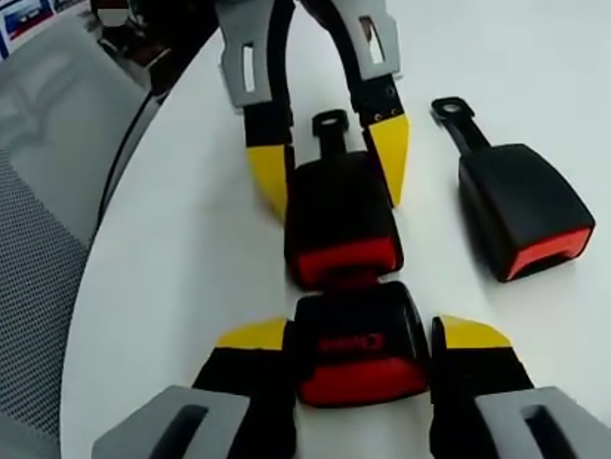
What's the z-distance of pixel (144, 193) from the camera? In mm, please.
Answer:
250 mm
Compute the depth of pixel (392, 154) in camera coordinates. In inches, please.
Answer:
6.2 in
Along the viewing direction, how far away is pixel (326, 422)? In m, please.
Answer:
0.113 m
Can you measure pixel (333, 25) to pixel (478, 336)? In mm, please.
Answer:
163 mm
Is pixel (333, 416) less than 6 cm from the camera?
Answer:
no
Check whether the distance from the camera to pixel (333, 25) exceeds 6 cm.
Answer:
yes
